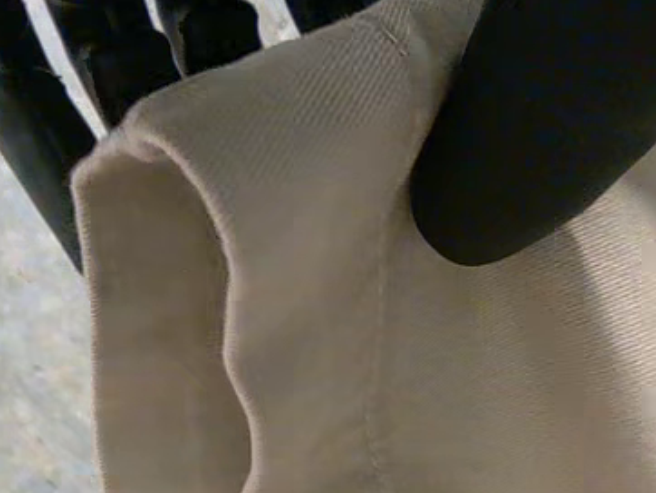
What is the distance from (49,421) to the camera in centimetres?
51.8

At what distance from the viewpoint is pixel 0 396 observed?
50.6 cm

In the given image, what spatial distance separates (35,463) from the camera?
51.3 cm

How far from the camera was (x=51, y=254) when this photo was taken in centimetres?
52.3

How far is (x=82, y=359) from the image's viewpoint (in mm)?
529
